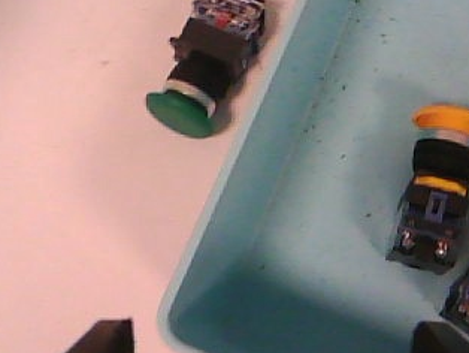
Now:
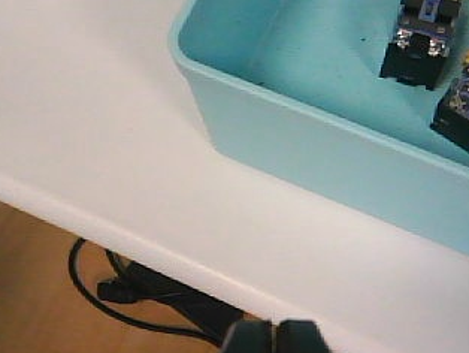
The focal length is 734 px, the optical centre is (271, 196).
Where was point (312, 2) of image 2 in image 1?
[314, 172]
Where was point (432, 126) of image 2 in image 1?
[441, 314]
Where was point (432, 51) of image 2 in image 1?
[439, 250]
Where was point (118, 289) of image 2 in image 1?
hidden
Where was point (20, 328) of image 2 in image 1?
hidden
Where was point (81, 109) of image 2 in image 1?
[76, 303]
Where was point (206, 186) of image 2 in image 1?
out of view
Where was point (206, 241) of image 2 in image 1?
out of view
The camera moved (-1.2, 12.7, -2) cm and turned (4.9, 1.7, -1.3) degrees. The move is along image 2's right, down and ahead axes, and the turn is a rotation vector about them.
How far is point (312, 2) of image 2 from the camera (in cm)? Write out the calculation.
Same point in image 1: (314, 172)
Lens distortion: small
Corrected for the turn = (314, 172) rotated by (-4.9, -1.7, 1.3) degrees = (292, 236)
Disparity in y = 236 - 2 = 234 px
Pixels from centre = 236 - 196 = 40 px
Depth = (focal length * move down - pixels from centre * move ahead) / disparity = (734 * 12.7 - 40 * (-2)) / 234 = (9321.8 - (-80)) / 234 = 9401.8 / 234 = 40.2 cm
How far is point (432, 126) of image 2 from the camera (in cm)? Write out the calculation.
Same point in image 1: (441, 314)
Lens distortion: small
Corrected for the turn = (441, 314) rotated by (-4.9, -1.7, 1.3) degrees = (418, 382)
Disparity in y = 382 - 126 = 256 px
Pixels from centre = 382 - 196 = 186 px
Depth = (focal length * move down - pixels from centre * move ahead) / disparity = (734 * 12.7 - 186 * (-2)) / 256 = (9321.8 - (-372)) / 256 = 9693.8 / 256 = 37.9 cm
